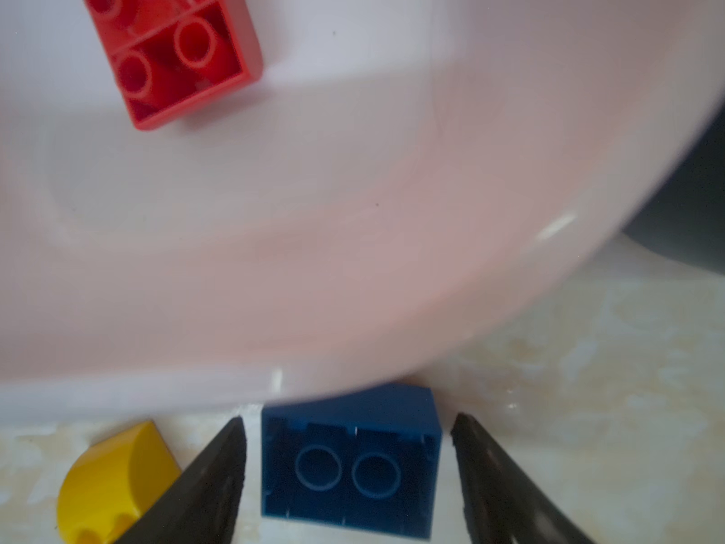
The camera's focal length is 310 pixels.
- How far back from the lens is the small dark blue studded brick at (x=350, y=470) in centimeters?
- Maybe 8.9 centimetres.
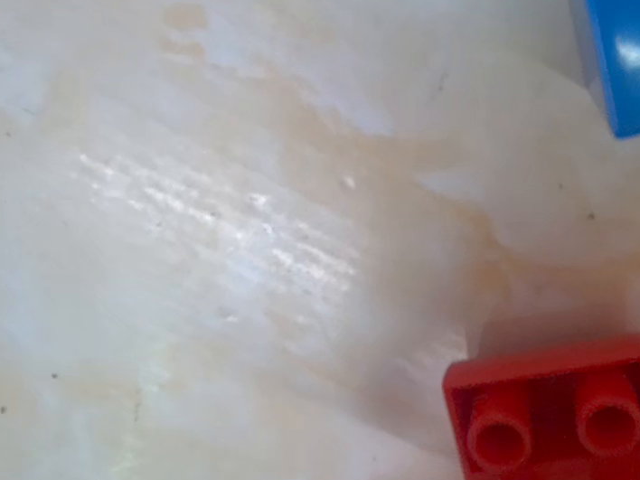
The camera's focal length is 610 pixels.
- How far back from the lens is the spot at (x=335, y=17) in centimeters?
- Maybe 9.6 centimetres.
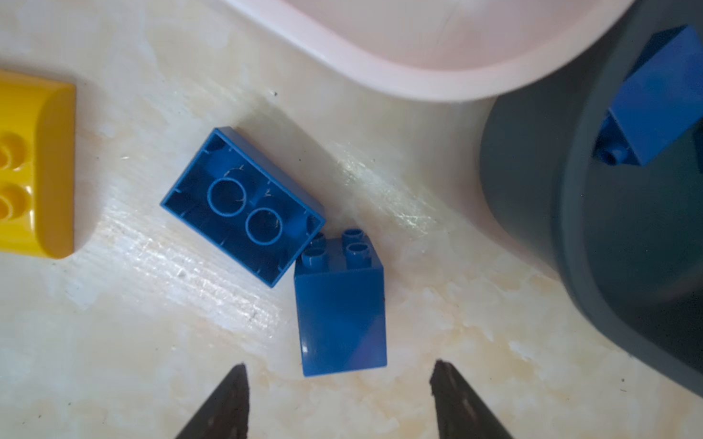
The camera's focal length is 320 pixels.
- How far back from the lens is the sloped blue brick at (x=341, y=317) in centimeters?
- Maybe 11.7 centimetres.
